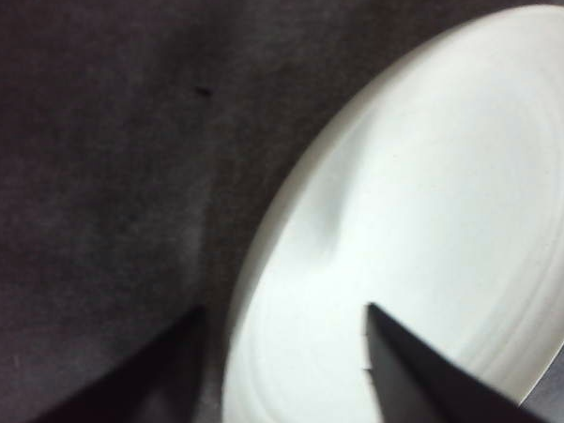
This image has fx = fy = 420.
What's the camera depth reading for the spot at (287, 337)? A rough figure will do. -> ~144 mm.
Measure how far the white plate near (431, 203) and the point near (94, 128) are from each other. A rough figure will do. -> ~116 mm.
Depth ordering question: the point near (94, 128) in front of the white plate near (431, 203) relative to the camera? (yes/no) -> Yes.
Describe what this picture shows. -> A white plate lies on a dark, brownish-grey surface, with the blurry dark tips of a gripper at the bottom edge of the view.
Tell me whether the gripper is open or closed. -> The gripper is open.
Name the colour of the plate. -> The plate is white.
